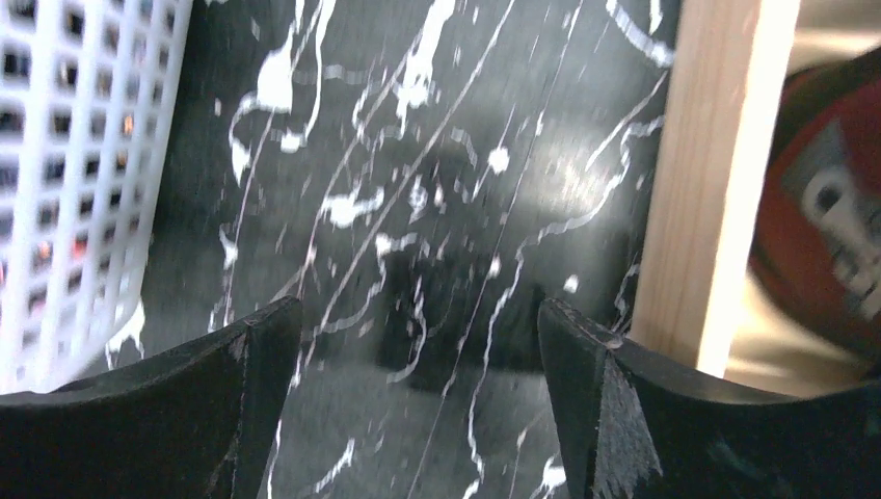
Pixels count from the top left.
<question>Would the hand remain short of the white basket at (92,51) following a 2 inches forward move along its axis? Return a boolean.</question>
<answer>false</answer>
<question>From the wrist camera, does the white basket show up left or right of the gripper? Reply in plain English.</question>
<answer>Left, that's it.</answer>
